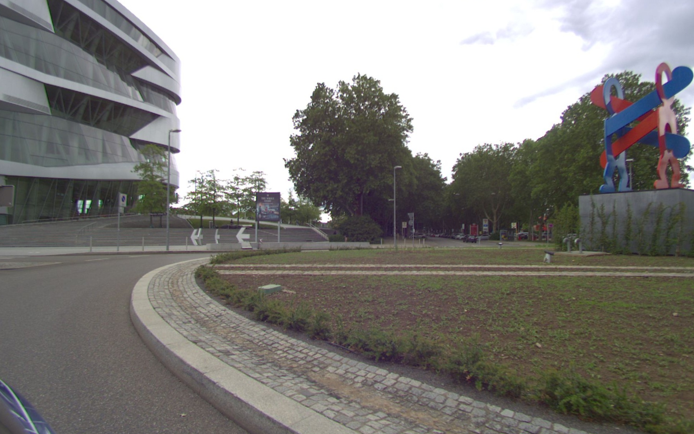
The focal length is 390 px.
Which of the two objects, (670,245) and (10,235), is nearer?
(670,245)

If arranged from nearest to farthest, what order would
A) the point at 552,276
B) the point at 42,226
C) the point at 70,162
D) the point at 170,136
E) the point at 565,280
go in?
1. the point at 565,280
2. the point at 552,276
3. the point at 170,136
4. the point at 42,226
5. the point at 70,162

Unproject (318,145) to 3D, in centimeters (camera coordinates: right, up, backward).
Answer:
(-370, 891, -4980)

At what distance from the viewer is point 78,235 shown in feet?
153

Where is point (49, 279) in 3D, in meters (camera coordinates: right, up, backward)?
(-8.04, -1.65, -10.21)

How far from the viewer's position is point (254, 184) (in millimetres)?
71002

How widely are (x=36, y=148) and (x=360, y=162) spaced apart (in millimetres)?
53772

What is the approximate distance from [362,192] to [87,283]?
4640 centimetres

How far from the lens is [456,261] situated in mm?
12378

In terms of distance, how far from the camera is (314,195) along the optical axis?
5195 cm

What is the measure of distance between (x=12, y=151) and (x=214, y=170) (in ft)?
98.5

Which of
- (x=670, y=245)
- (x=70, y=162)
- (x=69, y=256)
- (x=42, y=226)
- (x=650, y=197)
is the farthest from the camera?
(x=70, y=162)

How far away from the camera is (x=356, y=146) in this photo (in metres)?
53.2

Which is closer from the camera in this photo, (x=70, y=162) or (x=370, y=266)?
(x=370, y=266)

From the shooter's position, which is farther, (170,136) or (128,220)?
(128,220)

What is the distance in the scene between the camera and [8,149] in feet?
187

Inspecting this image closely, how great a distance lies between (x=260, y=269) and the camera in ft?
36.1

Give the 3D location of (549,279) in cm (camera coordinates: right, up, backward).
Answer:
(400, -119, -792)

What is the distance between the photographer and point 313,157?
50.0 m

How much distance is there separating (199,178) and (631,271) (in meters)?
70.4

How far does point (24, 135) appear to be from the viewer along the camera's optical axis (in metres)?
59.7

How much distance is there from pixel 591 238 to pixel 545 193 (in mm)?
45883

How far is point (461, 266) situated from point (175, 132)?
2298 cm
